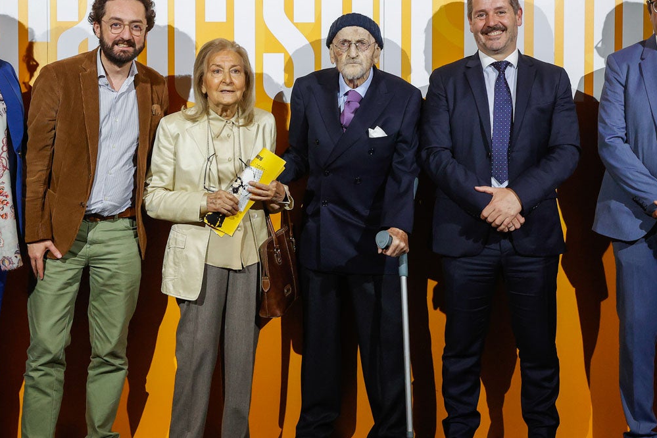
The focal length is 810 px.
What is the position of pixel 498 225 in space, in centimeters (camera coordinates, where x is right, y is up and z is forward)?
(75, -3, 360)

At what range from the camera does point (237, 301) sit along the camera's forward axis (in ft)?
12.1

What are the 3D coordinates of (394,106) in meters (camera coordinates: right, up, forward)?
(0.31, 0.52, 3.71)

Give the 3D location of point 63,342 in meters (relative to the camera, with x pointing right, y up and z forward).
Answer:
(-1.23, -0.57, 3.71)

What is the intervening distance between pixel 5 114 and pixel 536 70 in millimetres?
2464

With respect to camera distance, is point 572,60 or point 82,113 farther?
point 572,60

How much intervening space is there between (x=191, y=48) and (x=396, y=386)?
2.01m

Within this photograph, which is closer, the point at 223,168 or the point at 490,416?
the point at 223,168

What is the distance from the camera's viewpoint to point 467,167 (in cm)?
374

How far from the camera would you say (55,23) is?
13.5 feet

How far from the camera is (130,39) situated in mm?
3664

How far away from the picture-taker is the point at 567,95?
12.4ft

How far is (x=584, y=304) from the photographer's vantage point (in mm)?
4353

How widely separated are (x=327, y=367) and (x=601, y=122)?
174 centimetres

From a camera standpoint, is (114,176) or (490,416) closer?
(114,176)

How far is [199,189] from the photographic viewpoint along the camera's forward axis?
3643 mm

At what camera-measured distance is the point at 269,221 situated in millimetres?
3796

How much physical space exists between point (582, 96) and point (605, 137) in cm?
56

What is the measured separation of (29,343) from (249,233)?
1.31m

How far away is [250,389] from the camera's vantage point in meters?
3.75

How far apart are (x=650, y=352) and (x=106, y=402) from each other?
101 inches
